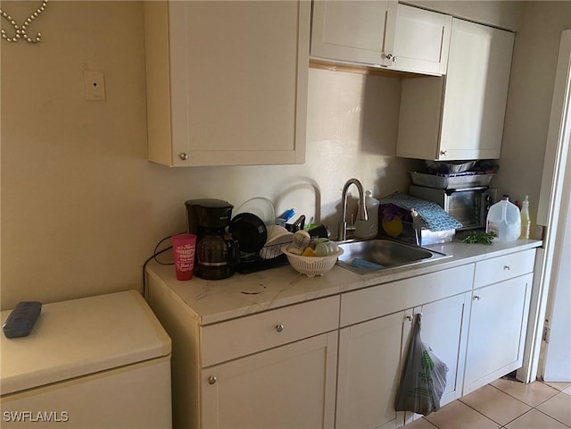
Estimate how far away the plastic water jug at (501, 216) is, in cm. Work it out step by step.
Endpoints: (503, 196), (503, 242)
True span ≈ 25.6 cm
Apparent span = 242 - 196 = 46 px
Focal length ≈ 440 px
Distance = focal length * true span / apparent span = 440 * 25.6 / 46 = 244.9 cm
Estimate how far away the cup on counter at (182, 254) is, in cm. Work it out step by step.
Endpoints: (183, 233), (183, 281)
True span ≈ 17.9 cm
Apparent span = 281 - 233 = 48 px
Distance = focal length * true span / apparent span = 440 * 17.9 / 48 = 164.1 cm
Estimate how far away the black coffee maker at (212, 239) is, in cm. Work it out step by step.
Endpoints: (208, 198), (218, 279)
True span ≈ 31.3 cm
Apparent span = sqrt((218 - 208)^2 + (279 - 198)^2) = 82 px
Distance = focal length * true span / apparent span = 440 * 31.3 / 82 = 168.0 cm
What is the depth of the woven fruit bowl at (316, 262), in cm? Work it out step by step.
Endpoints: (282, 250), (343, 250)
True span ≈ 24.4 cm
Apparent span = 343 - 282 = 61 px
Distance = focal length * true span / apparent span = 440 * 24.4 / 61 = 176.0 cm
